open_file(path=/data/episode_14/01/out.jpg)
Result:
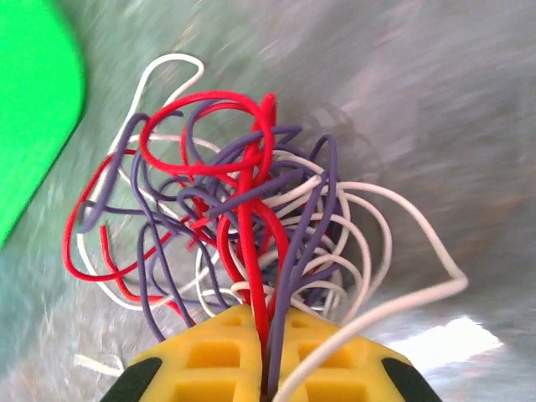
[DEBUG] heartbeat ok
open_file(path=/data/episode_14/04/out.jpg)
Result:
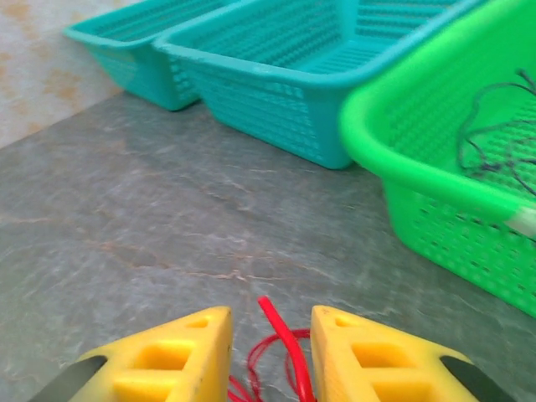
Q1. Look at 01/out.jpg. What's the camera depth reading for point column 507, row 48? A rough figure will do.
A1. 7 cm.

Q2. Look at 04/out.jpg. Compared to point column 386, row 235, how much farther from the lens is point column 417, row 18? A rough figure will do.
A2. 21 cm.

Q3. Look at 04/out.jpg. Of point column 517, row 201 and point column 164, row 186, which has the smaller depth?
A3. Point column 517, row 201.

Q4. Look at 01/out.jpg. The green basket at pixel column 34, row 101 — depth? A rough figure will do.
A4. 12 cm.

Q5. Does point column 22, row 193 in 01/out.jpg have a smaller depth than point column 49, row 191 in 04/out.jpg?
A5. Yes.

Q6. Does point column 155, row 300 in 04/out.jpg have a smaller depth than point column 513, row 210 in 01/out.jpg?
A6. No.

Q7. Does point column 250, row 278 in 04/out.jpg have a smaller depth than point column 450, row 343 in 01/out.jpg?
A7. No.

